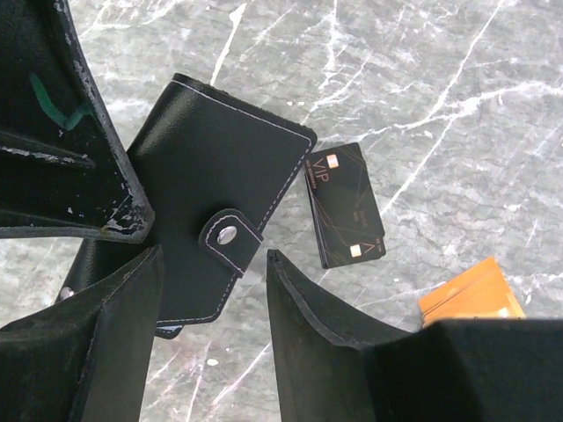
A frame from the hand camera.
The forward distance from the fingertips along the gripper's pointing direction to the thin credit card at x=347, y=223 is 11.9 cm.
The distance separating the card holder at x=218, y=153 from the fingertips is 4.0 cm.
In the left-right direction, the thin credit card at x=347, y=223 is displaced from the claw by 10.8 cm right.
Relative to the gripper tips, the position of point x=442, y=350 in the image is lower.
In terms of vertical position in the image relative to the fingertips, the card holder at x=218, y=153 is further up.
